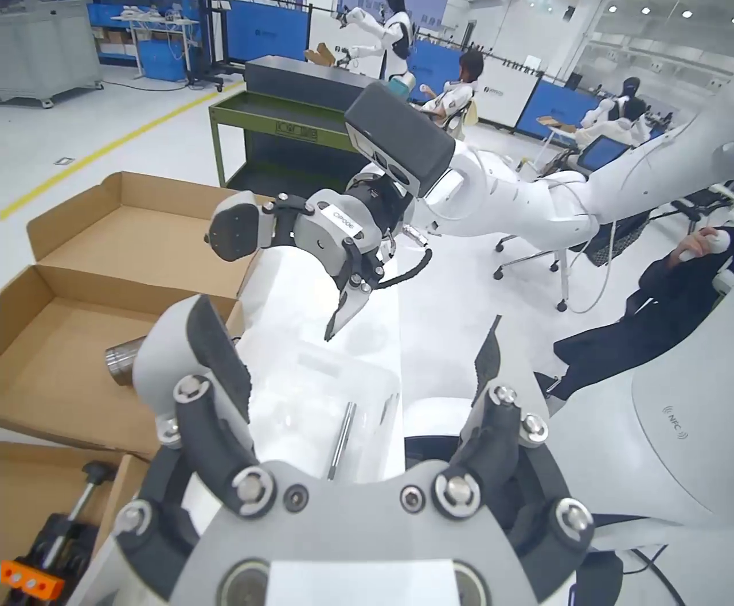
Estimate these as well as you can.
Query: Could you tell me how far apart the thin steel rod located at column 343, row 438 and the spot at column 133, row 105 really are?
A) 93 inches
B) 168 inches
Result: B
Query: Compare the spot at column 147, row 140 with the thin steel rod located at column 343, row 438: which one is closer to the camera?
A) the thin steel rod located at column 343, row 438
B) the spot at column 147, row 140
Result: A
Query: Give me the depth of the spot at column 387, row 420.
A) 21 inches
B) 38 inches
C) 12 inches
Result: C
